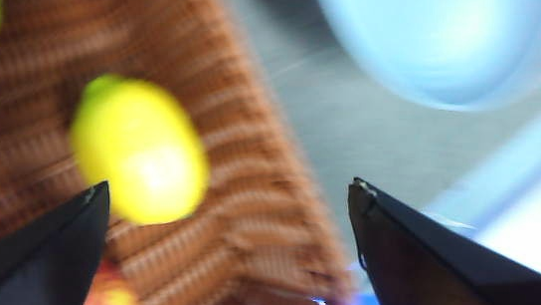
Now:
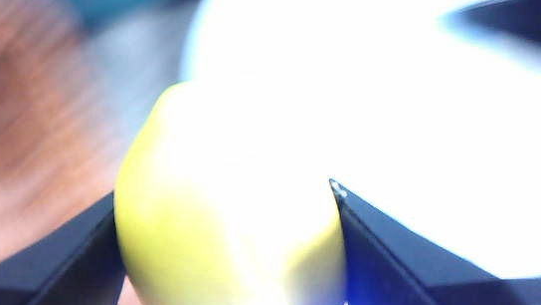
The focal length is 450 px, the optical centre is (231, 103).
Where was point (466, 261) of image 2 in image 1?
on the gripper
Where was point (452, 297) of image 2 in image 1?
on the gripper
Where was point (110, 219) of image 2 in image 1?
on the gripper
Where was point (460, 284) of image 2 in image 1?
on the gripper
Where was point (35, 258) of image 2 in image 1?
on the gripper
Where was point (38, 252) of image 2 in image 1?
on the gripper
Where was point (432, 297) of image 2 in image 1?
on the gripper
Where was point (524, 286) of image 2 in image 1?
on the gripper
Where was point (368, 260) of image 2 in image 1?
on the gripper
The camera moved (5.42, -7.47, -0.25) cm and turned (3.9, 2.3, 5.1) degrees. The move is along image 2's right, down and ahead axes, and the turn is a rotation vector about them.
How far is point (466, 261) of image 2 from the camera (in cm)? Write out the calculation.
Same point in image 1: it moves with the camera, so can't triangulate
Depth by eye ≈ 8.9 cm
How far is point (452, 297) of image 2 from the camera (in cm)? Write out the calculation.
Same point in image 1: it moves with the camera, so can't triangulate
Depth by eye ≈ 8.2 cm
